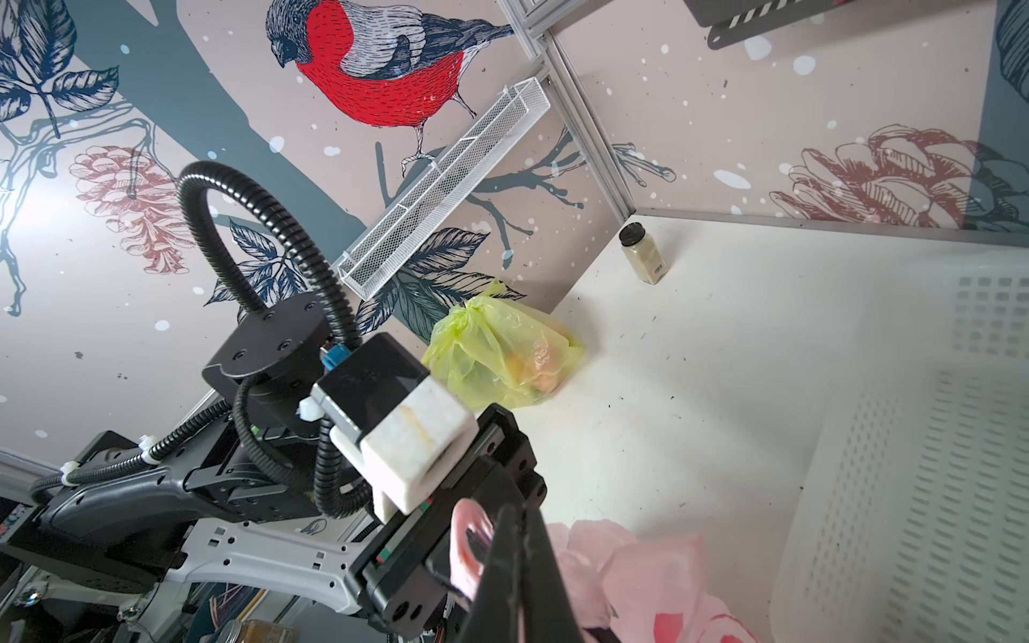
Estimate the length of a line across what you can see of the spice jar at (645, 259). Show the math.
Physical span ~ 11.0 cm
Edge pixels: (628, 225), (657, 281)
Span in the image = sqrt((657 - 628)**2 + (281 - 225)**2) = 63 px
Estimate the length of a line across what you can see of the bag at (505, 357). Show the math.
Physical span ~ 21.8 cm
Edge pixels: (450, 309), (547, 394)
Span in the image = sqrt((547 - 450)**2 + (394 - 309)**2) = 129 px
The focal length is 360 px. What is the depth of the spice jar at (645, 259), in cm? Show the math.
Depth = focal length * physical span / span in the image = 360 * 11.0 / 63 = 62.9 cm
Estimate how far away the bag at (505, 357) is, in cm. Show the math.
Depth = focal length * physical span / span in the image = 360 * 21.8 / 129 = 60.8 cm
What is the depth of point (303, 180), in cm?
58.7
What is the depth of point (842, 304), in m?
0.449
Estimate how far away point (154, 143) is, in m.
0.495
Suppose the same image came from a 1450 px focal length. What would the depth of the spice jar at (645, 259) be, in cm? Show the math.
Depth = focal length * physical span / span in the image = 1450 * 11.0 / 63 = 253.2 cm
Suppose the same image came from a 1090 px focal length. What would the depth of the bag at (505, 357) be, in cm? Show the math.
Depth = focal length * physical span / span in the image = 1090 * 21.8 / 129 = 184.2 cm
